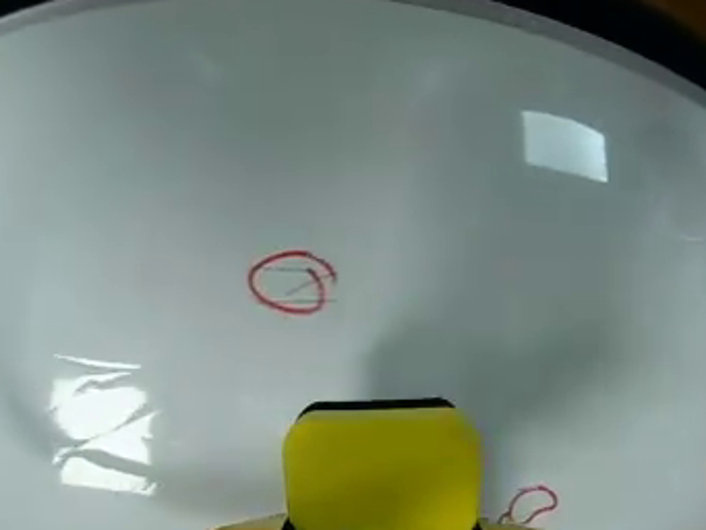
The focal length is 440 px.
Question: distance from camera to point (131, 334)? Reply in plain English.
Answer: The scene depth at point (131, 334) is 160 mm.

Question: Depth reading at point (50, 121)? Reply in plain English.
Answer: In this image, the depth of point (50, 121) is roughly 166 mm.

Question: Where along the depth axis is point (429, 85), counting from the camera? Reply in plain English.
Answer: The z-distance from the camera to point (429, 85) is 185 mm.

